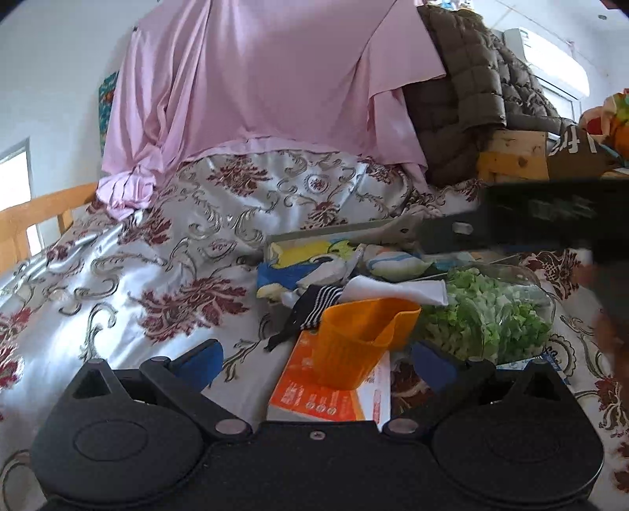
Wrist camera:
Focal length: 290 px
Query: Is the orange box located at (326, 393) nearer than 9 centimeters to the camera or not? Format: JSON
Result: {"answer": false}
